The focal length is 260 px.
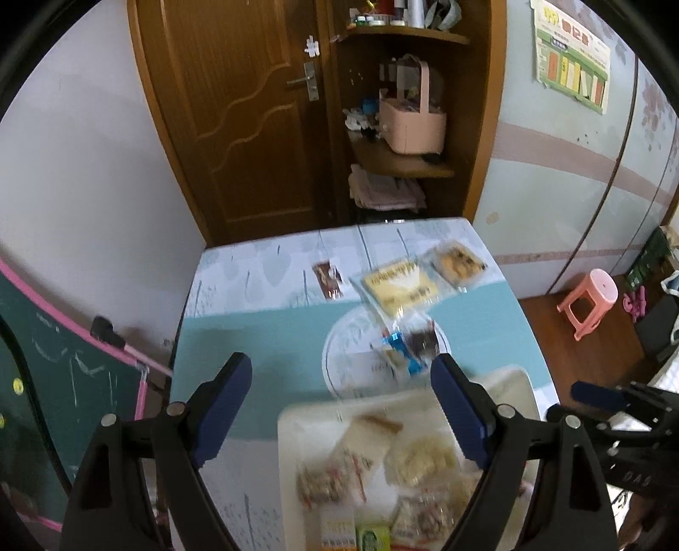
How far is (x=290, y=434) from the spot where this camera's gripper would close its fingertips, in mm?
209

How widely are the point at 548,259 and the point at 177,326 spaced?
1866mm

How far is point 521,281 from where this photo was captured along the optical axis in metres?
1.046

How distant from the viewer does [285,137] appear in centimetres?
108.0

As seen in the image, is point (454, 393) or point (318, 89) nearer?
point (454, 393)

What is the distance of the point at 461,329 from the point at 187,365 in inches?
18.94

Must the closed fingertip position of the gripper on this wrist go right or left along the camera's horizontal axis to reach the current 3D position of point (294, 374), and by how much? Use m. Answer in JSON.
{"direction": "left", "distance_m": 0.066}

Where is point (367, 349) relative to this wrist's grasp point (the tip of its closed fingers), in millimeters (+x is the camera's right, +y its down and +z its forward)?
(47, 62, 267)

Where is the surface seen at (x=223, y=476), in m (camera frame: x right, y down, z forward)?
(-0.167, 0.276, 0.279)

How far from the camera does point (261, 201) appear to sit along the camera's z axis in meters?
1.358

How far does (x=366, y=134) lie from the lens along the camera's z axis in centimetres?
86.2

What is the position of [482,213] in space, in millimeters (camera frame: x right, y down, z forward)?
(469, -240, 730)

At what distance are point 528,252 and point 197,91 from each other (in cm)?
163.8

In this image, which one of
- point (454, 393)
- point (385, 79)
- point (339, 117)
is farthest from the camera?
point (339, 117)

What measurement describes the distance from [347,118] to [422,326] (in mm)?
926

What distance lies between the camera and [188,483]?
43 millimetres

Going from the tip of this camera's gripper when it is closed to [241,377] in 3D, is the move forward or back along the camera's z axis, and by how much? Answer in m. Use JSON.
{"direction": "back", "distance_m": 0.031}

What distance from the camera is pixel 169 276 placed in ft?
3.647

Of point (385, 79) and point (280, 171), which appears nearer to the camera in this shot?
point (385, 79)

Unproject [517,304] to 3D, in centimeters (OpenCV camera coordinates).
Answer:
(34.9, 3.3, 41.9)

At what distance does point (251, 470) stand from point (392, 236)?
1.700 feet

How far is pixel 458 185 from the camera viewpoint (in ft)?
2.258

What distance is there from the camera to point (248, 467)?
0.290 meters

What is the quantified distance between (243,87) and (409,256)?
3.462ft

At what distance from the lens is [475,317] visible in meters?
0.414

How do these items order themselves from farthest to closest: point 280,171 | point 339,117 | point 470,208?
point 280,171
point 339,117
point 470,208

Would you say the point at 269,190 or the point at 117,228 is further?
the point at 269,190
